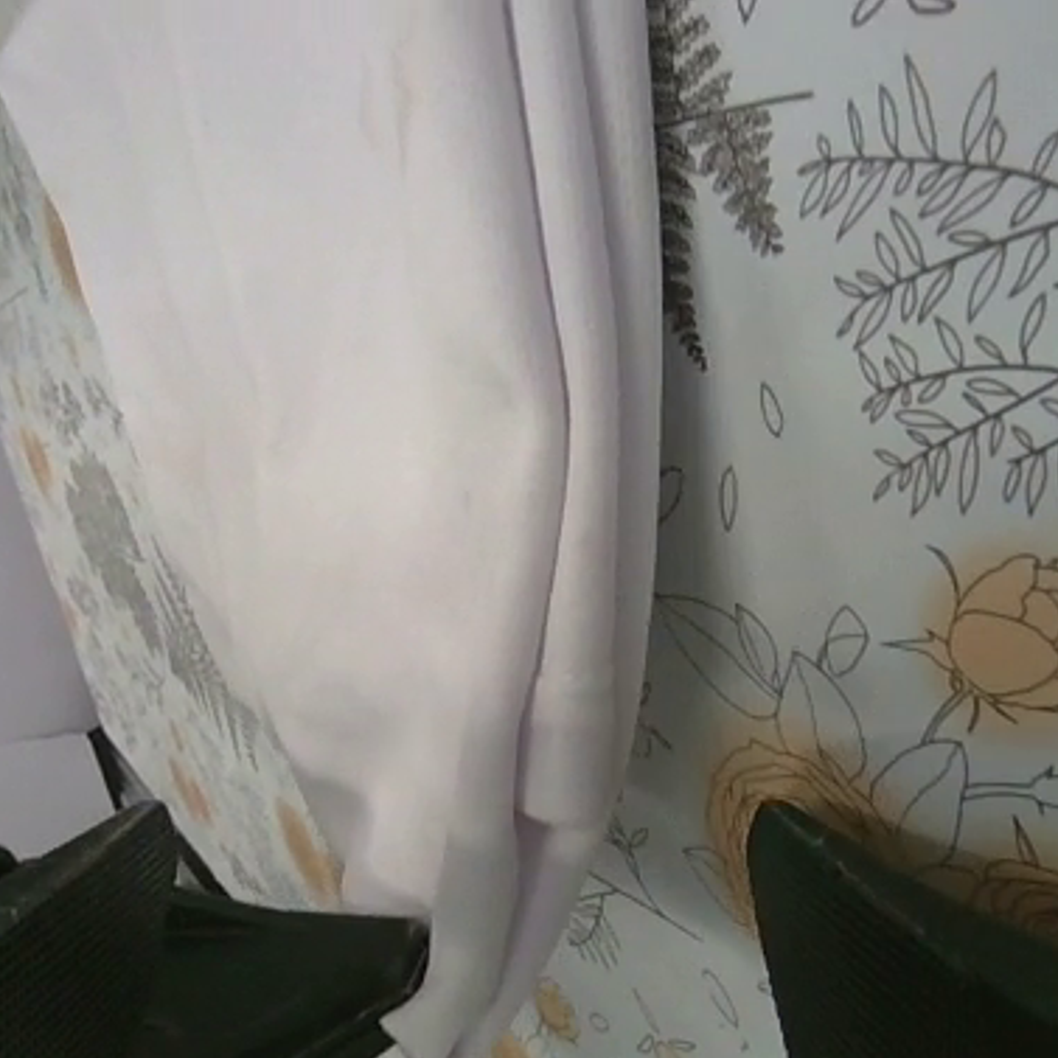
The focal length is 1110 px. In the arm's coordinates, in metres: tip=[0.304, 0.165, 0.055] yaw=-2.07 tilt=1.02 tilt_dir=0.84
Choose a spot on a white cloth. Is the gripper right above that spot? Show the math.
White cloth: at (360, 220)
Spot straight below the gripper: (531, 792)
Offset right in the image ≈ -0.069 m
Offset up in the image ≈ 0.059 m
Image right, in the arm's axes = (cos(yaw), sin(yaw)) = (cos(-2.07), sin(-2.07)) = (-0.479, -0.878)
Image up, in the arm's axes = (-sin(yaw), cos(yaw)) = (0.878, -0.479)
Move = offset right · image right + offset up · image up = -0.069 · (-0.479, -0.878) + 0.059 · (0.878, -0.479) = (0.085, 0.032) m
New position = tip + move = (0.304, 0.165) + (0.085, 0.032) = (0.389, 0.197) m
Length of the move = √(0.085² + 0.032²) = 0.091 m
Lined up (within 0.02 m)? 0.091 ≥ 0.02, so no
